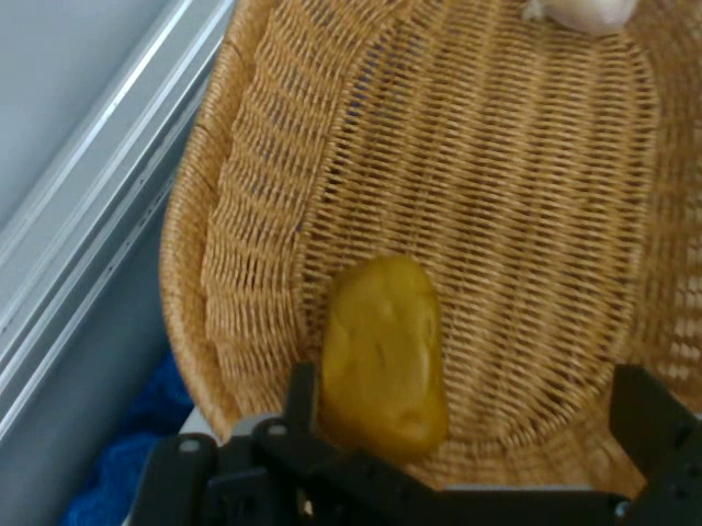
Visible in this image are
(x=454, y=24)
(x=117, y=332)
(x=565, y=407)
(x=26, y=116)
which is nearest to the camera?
(x=565, y=407)

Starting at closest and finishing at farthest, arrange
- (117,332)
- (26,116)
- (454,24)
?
(454,24), (26,116), (117,332)

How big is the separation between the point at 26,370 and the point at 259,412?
0.805 ft

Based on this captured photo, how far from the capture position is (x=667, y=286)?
0.315 metres

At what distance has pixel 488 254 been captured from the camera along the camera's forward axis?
0.338 m

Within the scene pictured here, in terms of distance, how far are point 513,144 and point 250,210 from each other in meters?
0.144

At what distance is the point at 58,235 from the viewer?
45.5 centimetres

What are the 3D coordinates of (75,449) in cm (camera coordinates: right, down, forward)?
(-24.1, 16.4, 58.4)

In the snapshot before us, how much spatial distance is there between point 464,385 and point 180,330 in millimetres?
136

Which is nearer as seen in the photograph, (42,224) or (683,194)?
(683,194)

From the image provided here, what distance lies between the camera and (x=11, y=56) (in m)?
0.418

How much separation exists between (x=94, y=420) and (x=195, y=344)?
36.6 centimetres

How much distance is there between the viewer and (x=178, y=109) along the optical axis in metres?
0.481

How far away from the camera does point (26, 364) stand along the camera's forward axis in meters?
0.457

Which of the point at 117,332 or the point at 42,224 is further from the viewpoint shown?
the point at 117,332

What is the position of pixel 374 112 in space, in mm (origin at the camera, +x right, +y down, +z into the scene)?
(13, -84, 372)

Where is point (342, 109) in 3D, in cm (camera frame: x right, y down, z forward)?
(-0.5, -8.6, 37.1)

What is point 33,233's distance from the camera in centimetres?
45.4

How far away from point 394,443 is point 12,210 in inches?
12.82

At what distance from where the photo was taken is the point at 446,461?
30.7cm

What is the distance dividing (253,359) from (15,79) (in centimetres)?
25.5

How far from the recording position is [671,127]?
0.338m

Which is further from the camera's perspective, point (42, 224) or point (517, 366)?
point (42, 224)
